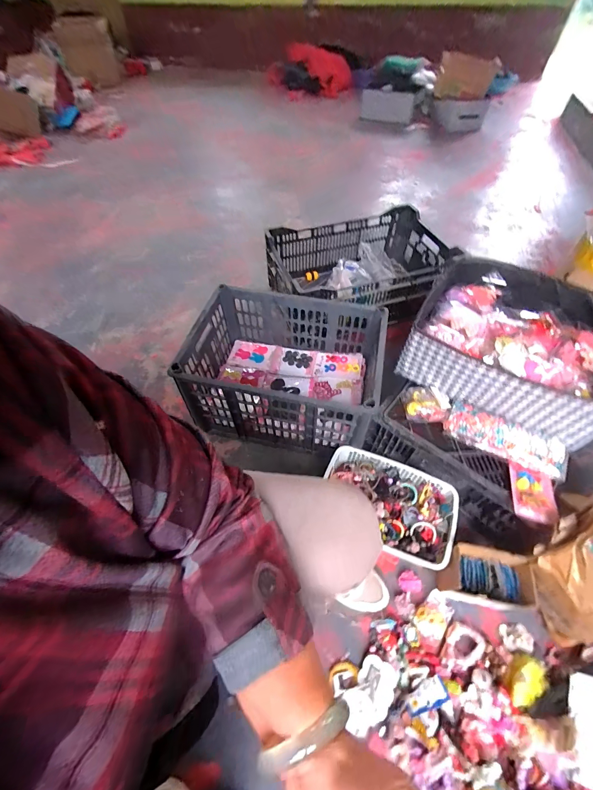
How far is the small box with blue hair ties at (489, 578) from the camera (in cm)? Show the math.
Endpoints: (435, 578), (535, 599)
Physical size ≈ 21.1 cm
Size in the image = √((535 − 435)² + (599 − 578)²) = 102 px
Focal length ≈ 320 px
Distance = focal length × physical size / size in the image = 320 × 21.1 / 102 = 66.2 cm
